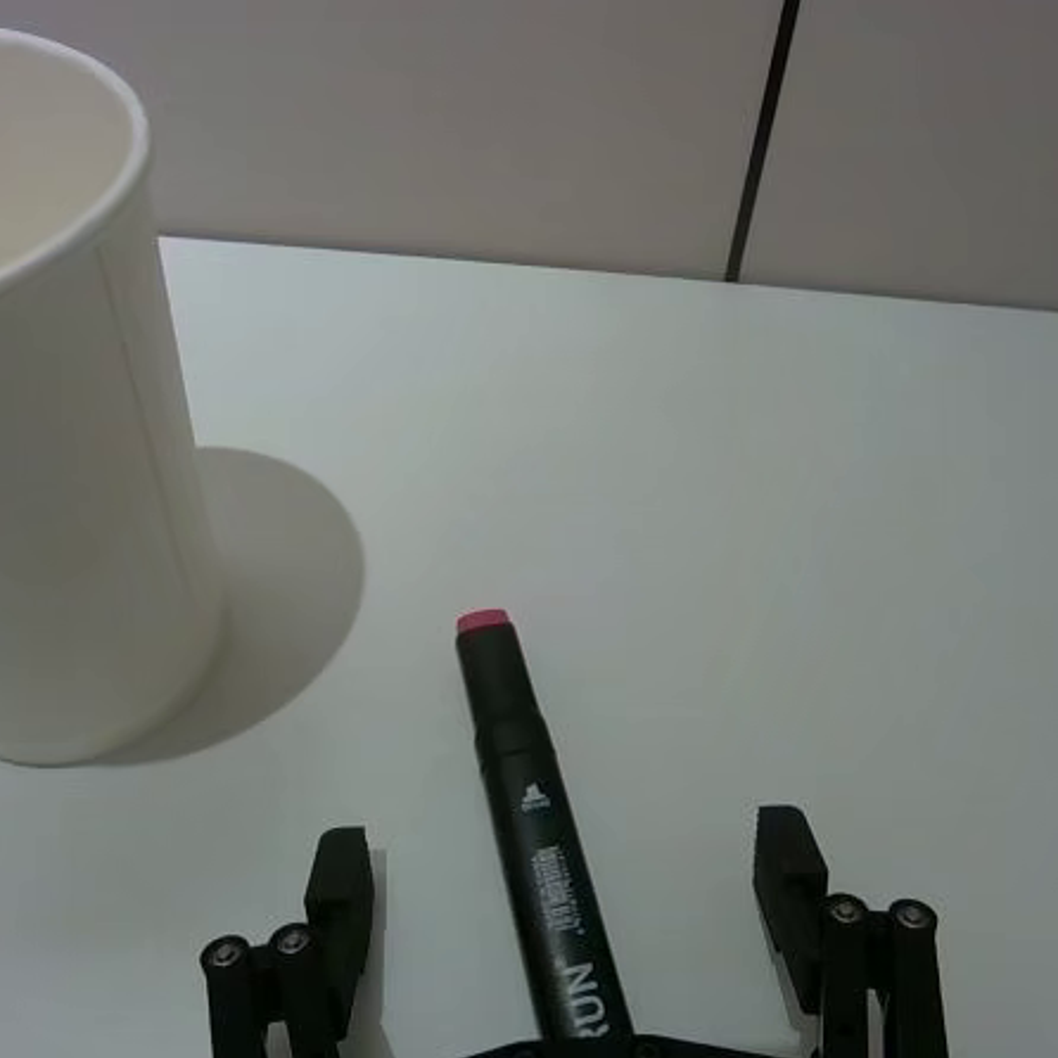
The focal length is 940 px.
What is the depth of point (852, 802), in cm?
20.7
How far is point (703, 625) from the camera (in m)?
0.235
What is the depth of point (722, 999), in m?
0.182
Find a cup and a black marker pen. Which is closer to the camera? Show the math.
Cup: at (5, 544), depth ≈ 14.2 cm
Black marker pen: at (568, 961), depth ≈ 16.3 cm
Compare the depths: 14.2 < 16.3
Closer to the camera: cup
